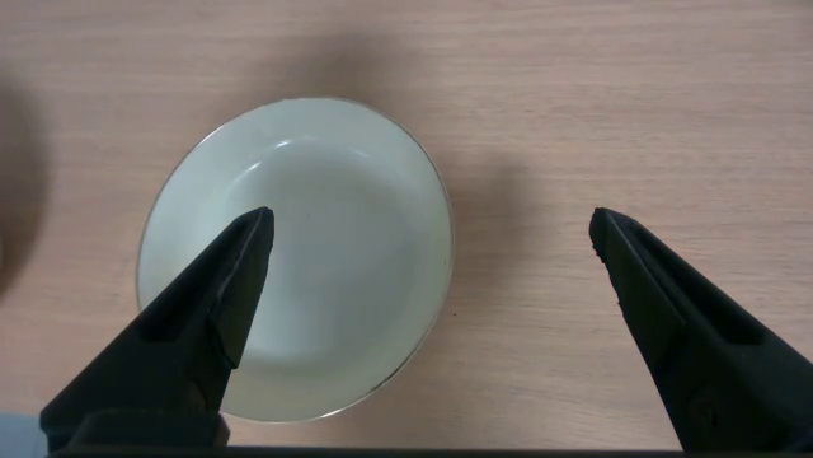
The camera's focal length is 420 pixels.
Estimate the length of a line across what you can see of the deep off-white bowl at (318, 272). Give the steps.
Actual size ≈ 14.4 cm
Edge pixels: (207, 136), (396, 369)
Size in the image = √((396 − 207)² + (369 − 136)²) = 300 px
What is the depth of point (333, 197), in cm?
22.3
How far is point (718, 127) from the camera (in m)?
0.212
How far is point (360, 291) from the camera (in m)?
0.205
